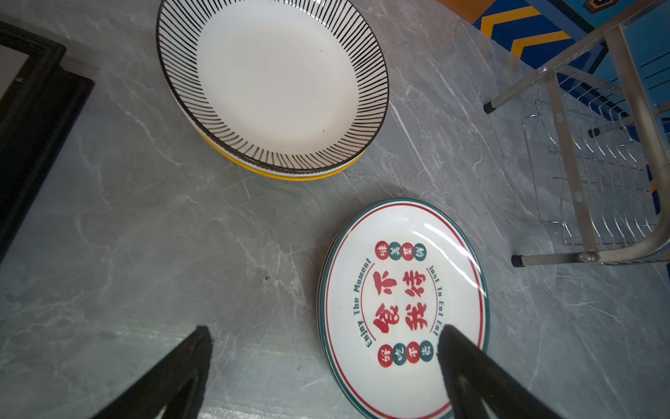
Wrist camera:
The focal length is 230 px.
Q: how far are the fingertips from the rack at pixel 572,174? Use a full sentence. -> The rack at pixel 572,174 is located 36.0 centimetres from the end effector's fingertips.
